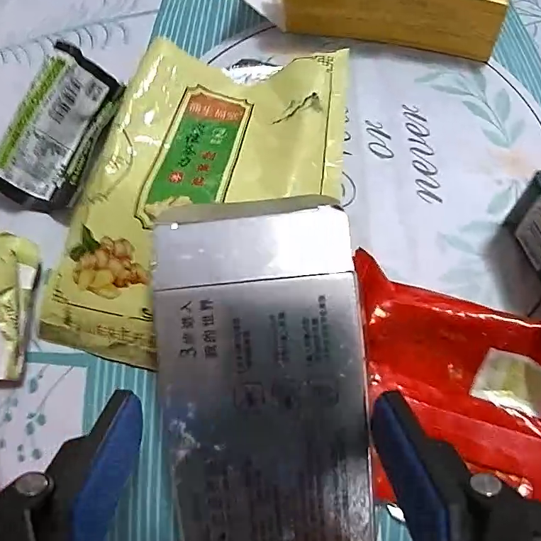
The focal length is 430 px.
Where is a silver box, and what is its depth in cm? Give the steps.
Pixel: (262, 398)
Opposite edges: (160, 415), (366, 397)
Apparent span = sqrt((366 - 160)^2 + (415 - 397)^2) = 207 px
Actual span ≈ 5.8 cm
Depth = focal length * actual span / apparent span = 430 * 5.8 / 207 = 12.0 cm
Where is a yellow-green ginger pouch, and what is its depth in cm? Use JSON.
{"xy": [198, 179], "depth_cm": 15.6}
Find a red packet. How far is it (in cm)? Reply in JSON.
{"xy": [468, 370], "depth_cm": 13.4}
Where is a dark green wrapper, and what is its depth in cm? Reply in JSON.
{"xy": [49, 129], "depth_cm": 17.7}
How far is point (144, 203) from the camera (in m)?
0.153
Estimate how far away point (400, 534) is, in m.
0.128
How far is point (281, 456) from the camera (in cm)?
11.4
